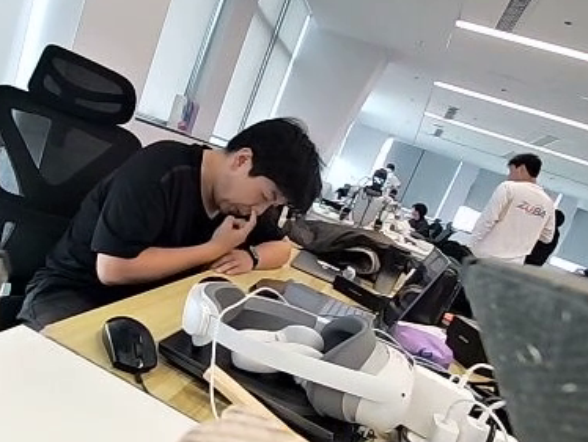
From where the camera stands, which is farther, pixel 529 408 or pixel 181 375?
pixel 181 375

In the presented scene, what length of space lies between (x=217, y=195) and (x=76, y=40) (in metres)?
0.732

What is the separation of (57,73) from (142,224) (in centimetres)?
55.6

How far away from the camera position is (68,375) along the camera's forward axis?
0.466 m

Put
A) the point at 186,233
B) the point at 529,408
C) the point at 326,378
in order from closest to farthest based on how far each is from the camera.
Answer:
the point at 529,408
the point at 326,378
the point at 186,233

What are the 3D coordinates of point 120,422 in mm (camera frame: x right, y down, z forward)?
(-167, 194, 431)

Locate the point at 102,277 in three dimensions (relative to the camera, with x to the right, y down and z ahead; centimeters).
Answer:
(-40.5, 11.9, 96.4)

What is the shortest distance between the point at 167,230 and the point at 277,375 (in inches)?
20.54

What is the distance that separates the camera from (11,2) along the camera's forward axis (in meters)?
1.437

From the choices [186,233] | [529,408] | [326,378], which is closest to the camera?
[529,408]

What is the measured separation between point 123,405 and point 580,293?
478mm

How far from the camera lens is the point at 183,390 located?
53.9 cm

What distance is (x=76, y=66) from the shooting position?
4.111 feet

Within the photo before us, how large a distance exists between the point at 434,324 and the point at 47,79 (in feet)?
3.783

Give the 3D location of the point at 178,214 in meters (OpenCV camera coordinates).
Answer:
(-0.256, -0.015, 1.033)

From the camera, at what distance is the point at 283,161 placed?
40.69 inches

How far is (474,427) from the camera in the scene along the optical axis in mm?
569

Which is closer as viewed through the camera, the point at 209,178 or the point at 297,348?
the point at 297,348

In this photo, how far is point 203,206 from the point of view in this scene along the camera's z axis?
1083 millimetres

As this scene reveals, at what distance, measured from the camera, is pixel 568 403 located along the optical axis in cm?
6.6

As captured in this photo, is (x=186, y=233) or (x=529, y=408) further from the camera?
(x=186, y=233)

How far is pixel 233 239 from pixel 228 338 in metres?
0.590

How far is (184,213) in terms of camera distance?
1043 mm
